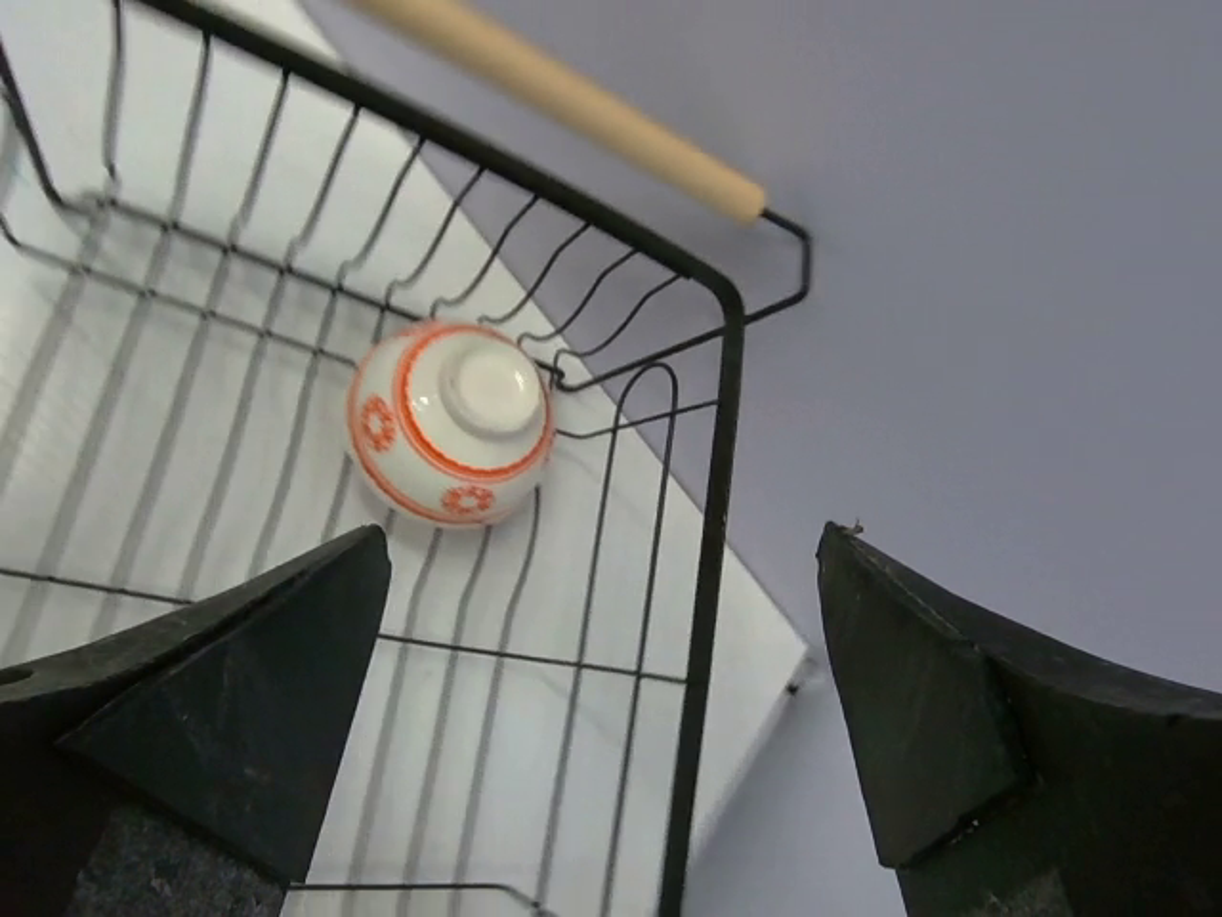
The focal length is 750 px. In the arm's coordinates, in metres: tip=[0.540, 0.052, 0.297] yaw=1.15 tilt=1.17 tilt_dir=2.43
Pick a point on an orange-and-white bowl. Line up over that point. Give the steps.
Orange-and-white bowl: pixel (451, 428)
Where the gripper would land: (314, 586)
Offset right in the picture ≈ 0.042 m
Offset up in the picture ≈ 0.071 m
Picture right, in the arm's axes = (cos(yaw), sin(yaw)) = (cos(1.15), sin(1.15)) = (0.408, 0.913)
Picture up, in the arm's axes = (-sin(yaw), cos(yaw)) = (-0.913, 0.408)
Move = offset right × picture right + offset up × picture up = 0.042 × (0.408, 0.913) + 0.071 × (-0.913, 0.408) = (-0.048, 0.067) m
Goal = tip + move = (0.540, 0.052) + (-0.048, 0.067) = (0.492, 0.119) m
Distance to move = √((-0.048)² + 0.067²) = 0.082 m
Lined up before moving (within 0.02 m)? 0.082 ≥ 0.02, so no
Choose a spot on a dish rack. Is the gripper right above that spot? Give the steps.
Dish rack: pixel (226, 211)
Where the gripper would land: (314, 586)
Offset right in the picture ≈ -0.060 m
Offset up in the picture ≈ 0.190 m
Picture right, in the arm's axes = (cos(yaw), sin(yaw)) = (cos(1.15), sin(1.15)) = (0.408, 0.913)
Picture up, in the arm's axes = (-sin(yaw), cos(yaw)) = (-0.913, 0.408)
Move = offset right × picture right + offset up × picture up = -0.060 × (0.408, 0.913) + 0.190 × (-0.913, 0.408) = (-0.198, 0.023) m
Goal = tip + move = (0.540, 0.052) + (-0.198, 0.023) = (0.342, 0.075) m
Distance to move = √((-0.198)² + 0.023²) = 0.199 m
Lined up (within 0.02 m)? 0.199 ≥ 0.02, so no
